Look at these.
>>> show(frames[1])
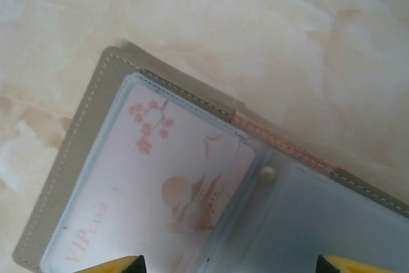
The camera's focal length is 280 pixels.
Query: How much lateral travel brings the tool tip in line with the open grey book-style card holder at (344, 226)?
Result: Right by 0.040m.
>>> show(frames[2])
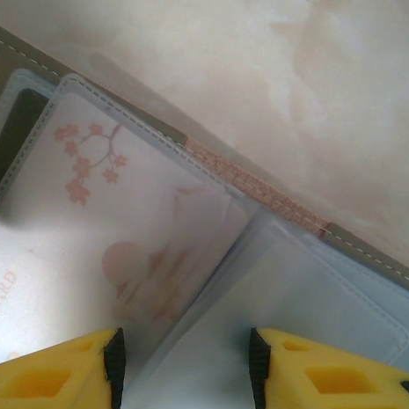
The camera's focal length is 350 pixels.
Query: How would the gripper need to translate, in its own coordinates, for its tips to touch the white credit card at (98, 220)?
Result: Left by 0.025m / up by 0.029m / forward by 0.017m.
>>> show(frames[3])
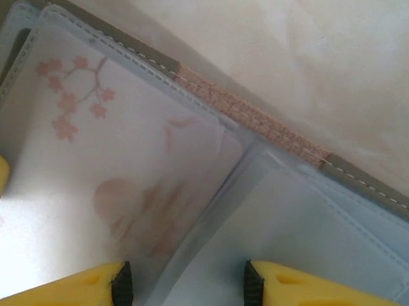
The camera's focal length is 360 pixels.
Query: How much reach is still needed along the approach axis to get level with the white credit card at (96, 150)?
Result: 0.013m.
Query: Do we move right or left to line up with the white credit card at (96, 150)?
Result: Left.
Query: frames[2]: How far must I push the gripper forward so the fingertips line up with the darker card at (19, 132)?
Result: 0.027m.
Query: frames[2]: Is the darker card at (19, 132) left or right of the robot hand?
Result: Left.
